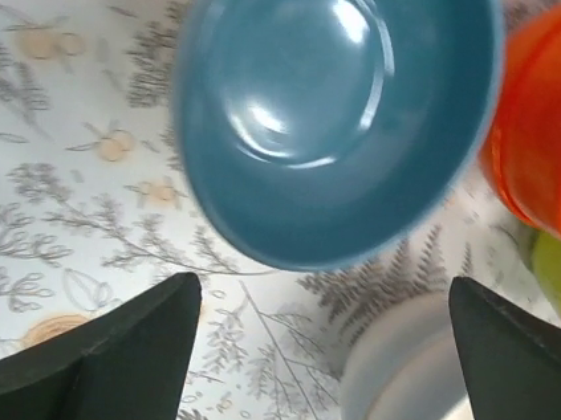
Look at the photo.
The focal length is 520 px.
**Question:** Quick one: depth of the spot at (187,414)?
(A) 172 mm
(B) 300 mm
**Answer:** (B) 300 mm

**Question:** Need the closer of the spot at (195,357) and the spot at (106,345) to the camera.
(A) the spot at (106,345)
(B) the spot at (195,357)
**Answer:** (A) the spot at (106,345)

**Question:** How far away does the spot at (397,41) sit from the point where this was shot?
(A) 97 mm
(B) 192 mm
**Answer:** (B) 192 mm

